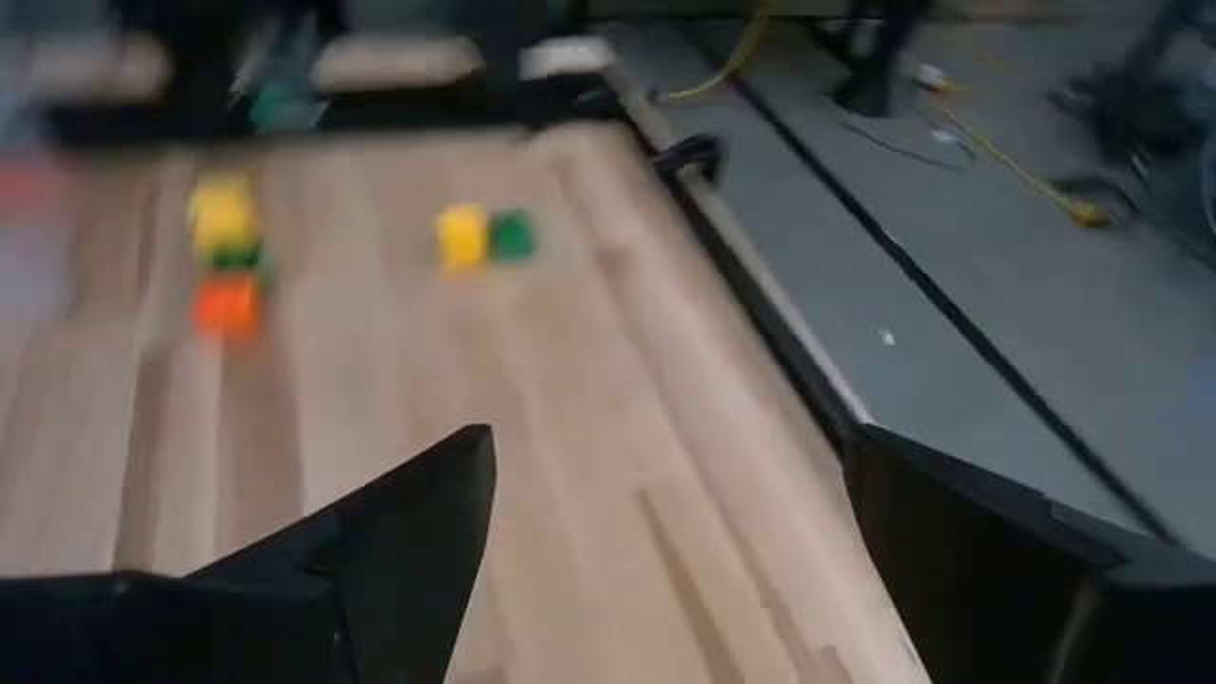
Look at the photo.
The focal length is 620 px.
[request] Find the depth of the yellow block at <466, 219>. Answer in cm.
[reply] The camera is 46.7 centimetres from the yellow block at <466, 219>.
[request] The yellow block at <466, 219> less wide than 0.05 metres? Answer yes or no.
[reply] Yes.
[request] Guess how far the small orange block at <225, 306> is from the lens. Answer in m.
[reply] 0.396 metres.
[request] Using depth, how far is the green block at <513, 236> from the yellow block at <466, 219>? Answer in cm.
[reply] Somewhere around 3.9 centimetres.
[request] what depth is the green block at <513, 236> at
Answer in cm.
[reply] The camera is 48.4 centimetres from the green block at <513, 236>.
